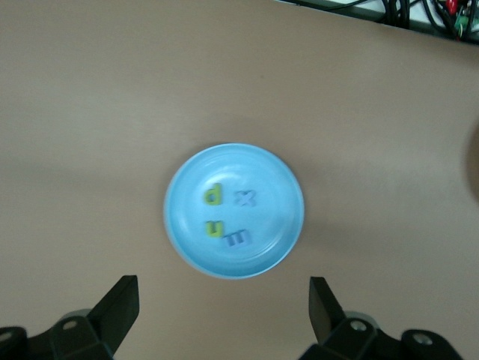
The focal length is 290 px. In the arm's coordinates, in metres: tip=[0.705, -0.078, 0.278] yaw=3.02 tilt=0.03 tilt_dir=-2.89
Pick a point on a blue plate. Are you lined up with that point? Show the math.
Blue plate: at (235, 205)
Where the gripper would land: (230, 210)
Gap right in the image: about 0.007 m
Gap up in the image: about 0.007 m
Image right, in the arm's axes = (cos(yaw), sin(yaw)) = (cos(3.02), sin(3.02)) = (-0.993, 0.121)
Image up, in the arm's axes = (-sin(yaw), cos(yaw)) = (-0.121, -0.993)
Move = gap right * image right + gap up * image up = 0.007 * (-0.993, 0.121) + 0.007 * (-0.121, -0.993) = (-0.008, -0.006) m
Target = tip + move = (0.705, -0.078) + (-0.008, -0.006) = (0.697, -0.084) m
Length of the move = sqrt((-0.008)^2 + (-0.006)^2) = 0.010 m
Lined up (within 0.02 m)? 0.010 < 0.02, so yes
